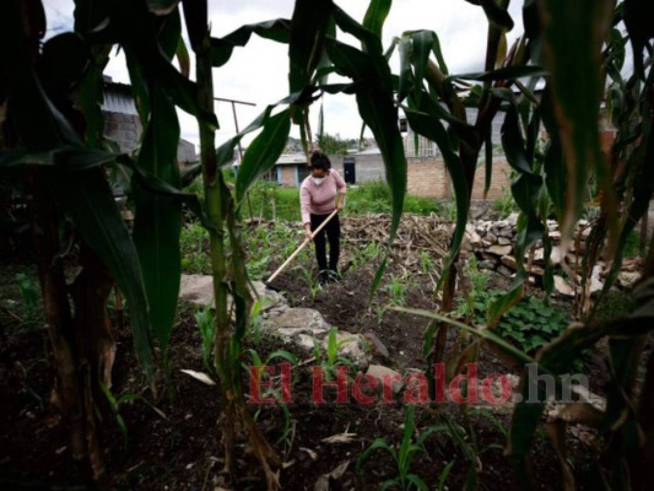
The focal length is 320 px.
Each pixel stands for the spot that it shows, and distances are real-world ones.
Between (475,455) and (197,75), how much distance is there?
0.94 m

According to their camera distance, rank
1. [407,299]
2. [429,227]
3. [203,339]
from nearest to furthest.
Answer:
1. [203,339]
2. [407,299]
3. [429,227]

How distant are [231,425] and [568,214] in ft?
2.28

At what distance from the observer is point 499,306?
2.16 feet

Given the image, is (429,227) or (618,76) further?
(429,227)

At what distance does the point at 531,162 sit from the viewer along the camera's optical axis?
724 mm

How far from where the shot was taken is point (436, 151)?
1027 cm

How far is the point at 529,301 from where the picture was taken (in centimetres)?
202

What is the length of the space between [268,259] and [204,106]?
264 cm

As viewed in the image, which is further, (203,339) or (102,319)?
(203,339)

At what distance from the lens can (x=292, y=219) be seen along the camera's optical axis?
5469 millimetres

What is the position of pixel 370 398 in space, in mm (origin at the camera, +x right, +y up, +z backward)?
(140, -496, -1053)

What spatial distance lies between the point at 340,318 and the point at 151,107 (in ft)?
5.90

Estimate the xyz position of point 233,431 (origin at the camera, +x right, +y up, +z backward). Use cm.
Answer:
(-20, -39, -68)

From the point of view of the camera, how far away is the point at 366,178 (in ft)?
49.3

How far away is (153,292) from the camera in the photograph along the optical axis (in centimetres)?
51

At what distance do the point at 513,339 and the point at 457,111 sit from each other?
1606mm

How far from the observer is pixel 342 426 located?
91 cm

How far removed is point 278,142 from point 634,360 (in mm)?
690

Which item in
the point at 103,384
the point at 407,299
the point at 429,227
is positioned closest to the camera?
the point at 103,384

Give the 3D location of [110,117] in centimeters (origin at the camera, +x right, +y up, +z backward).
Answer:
(-196, 117, -294)

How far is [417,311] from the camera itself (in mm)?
543

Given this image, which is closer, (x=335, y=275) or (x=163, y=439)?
(x=163, y=439)
